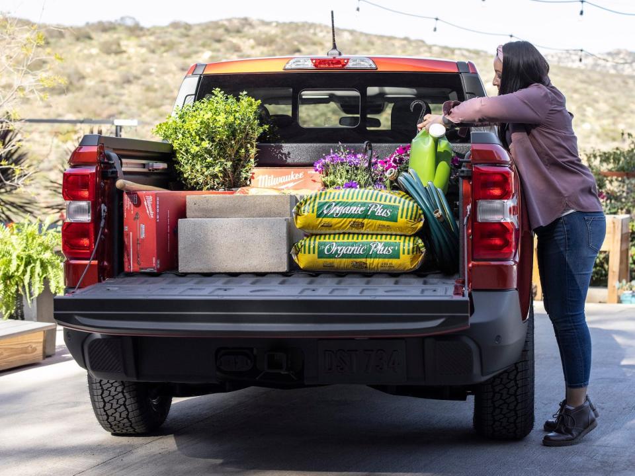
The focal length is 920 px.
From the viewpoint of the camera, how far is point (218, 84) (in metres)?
5.73

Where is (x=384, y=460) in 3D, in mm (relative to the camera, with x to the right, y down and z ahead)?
(323, 1070, 4418)

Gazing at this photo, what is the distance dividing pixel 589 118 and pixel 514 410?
47033 millimetres

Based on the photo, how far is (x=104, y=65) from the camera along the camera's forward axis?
49.1 m

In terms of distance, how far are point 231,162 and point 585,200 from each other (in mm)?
2006

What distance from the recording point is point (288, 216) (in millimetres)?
4414

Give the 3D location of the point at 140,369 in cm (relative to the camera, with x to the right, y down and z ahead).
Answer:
(-76, 57, 396)

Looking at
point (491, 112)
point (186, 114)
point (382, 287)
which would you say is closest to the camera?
point (382, 287)

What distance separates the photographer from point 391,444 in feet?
15.5

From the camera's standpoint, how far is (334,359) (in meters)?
3.81

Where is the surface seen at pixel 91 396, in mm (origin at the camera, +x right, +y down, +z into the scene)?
(-1173, 826, 4770)

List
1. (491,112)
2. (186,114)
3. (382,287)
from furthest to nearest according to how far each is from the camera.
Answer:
1. (186,114)
2. (491,112)
3. (382,287)

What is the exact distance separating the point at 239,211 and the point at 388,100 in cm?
193

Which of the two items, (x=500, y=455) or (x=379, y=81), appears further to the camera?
(x=379, y=81)

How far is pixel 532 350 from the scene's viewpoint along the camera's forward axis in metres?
4.41

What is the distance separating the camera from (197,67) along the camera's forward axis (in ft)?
18.9

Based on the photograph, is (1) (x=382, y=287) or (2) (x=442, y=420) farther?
(2) (x=442, y=420)

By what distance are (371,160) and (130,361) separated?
202 centimetres

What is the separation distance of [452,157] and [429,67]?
77 centimetres

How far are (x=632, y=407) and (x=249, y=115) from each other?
9.39 ft

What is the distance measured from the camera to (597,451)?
4.56 m

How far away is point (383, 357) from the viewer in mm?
3793

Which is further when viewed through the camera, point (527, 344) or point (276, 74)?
point (276, 74)
